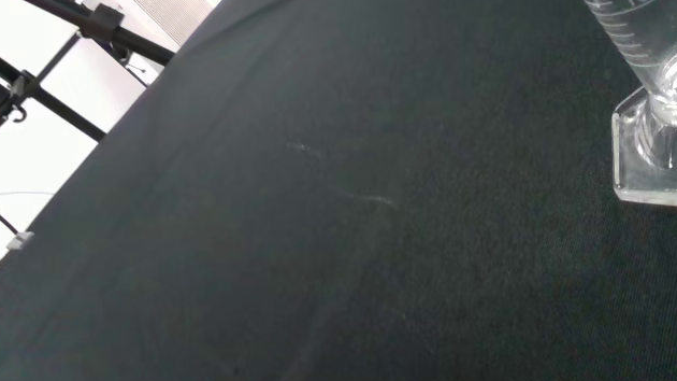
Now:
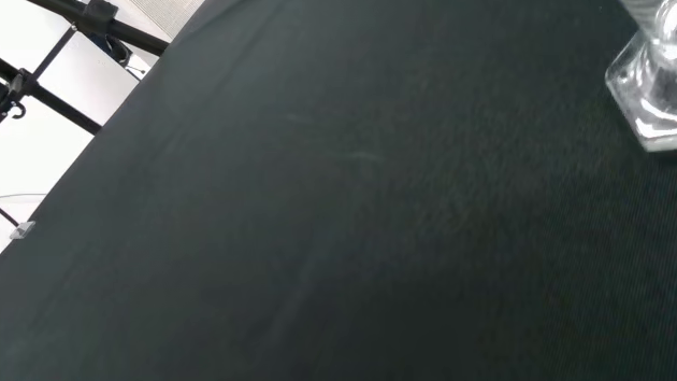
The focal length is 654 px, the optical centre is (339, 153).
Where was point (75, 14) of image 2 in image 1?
[80, 20]
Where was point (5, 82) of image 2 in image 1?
[7, 84]
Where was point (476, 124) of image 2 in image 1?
[499, 177]
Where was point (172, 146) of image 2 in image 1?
[176, 166]
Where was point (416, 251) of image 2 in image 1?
[435, 313]
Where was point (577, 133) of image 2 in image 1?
[609, 200]
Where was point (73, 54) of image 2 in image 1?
[74, 52]
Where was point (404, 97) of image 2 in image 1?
[421, 138]
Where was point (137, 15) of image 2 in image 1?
[141, 18]
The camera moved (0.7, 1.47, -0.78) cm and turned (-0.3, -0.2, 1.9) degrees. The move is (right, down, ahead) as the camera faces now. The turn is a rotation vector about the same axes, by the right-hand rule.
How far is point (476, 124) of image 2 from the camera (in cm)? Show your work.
In image 1: (499, 177)
Lens distortion: small
Without the rotation = (499, 177) rotated by (0.3, 0.2, -1.9) degrees = (502, 168)
Parallax in y = 168 − 124 = 44 px
Pixels from centre = 168 − 153 = 15 px
Depth = (focal length × move down − pixels from centre × move ahead) ÷ parallax = (654 × 1.47 − 15 × (-0.78)) ÷ 44 = (961.38 − (-11.7)) ÷ 44 = 973.08 ÷ 44 = 22.1 cm
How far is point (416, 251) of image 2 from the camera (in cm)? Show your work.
In image 1: (435, 313)
Lens distortion: small
Without the rotation = (435, 313) rotated by (0.3, 0.2, -1.9) degrees = (442, 306)
Parallax in y = 306 − 251 = 55 px
Pixels from centre = 306 − 153 = 153 px
Depth = (focal length × move down − pixels from centre × move ahead) ÷ parallax = (654 × 1.47 − 153 × (-0.78)) ÷ 55 = (961.38 − (-119.34)) ÷ 55 = 1080.72 ÷ 55 = 19.6 cm
